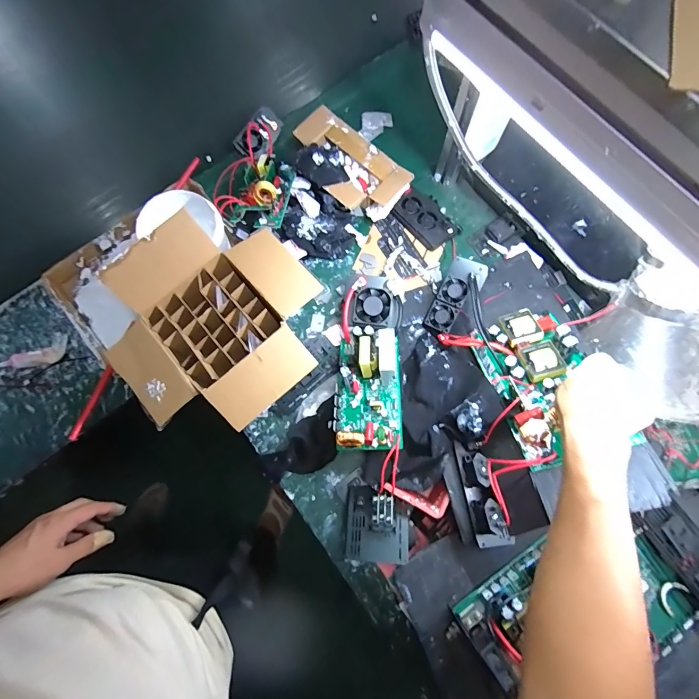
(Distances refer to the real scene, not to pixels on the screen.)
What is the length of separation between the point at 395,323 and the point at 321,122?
398 mm

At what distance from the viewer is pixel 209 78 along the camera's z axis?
1.477 m

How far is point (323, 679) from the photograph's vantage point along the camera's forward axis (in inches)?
27.76

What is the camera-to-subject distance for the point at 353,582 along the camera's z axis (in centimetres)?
55.1

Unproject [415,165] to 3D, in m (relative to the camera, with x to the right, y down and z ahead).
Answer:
(0.130, -0.361, 0.721)

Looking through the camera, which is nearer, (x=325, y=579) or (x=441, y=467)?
(x=441, y=467)

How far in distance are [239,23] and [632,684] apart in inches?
76.99

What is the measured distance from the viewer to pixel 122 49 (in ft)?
4.100

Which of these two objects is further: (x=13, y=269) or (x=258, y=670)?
(x=13, y=269)

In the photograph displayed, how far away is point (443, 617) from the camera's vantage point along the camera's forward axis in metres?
0.491

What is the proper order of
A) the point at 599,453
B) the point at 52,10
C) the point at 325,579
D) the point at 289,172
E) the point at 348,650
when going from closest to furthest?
the point at 599,453 → the point at 289,172 → the point at 348,650 → the point at 325,579 → the point at 52,10

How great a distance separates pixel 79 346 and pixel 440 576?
2.303 feet

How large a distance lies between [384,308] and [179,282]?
1.024 ft

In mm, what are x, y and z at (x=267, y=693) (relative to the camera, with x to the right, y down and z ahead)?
(-158, 667, 712)

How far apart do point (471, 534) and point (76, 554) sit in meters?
0.489

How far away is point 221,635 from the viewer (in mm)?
465

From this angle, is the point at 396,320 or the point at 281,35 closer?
the point at 396,320

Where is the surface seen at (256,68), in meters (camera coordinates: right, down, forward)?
(-0.382, -1.157, 1.514)

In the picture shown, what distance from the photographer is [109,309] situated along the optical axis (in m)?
0.709

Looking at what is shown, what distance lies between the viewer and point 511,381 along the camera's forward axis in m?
0.475

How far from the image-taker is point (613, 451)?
35.0 cm

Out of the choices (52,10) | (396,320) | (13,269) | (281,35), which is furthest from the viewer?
(281,35)

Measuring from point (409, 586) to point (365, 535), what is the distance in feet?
0.287
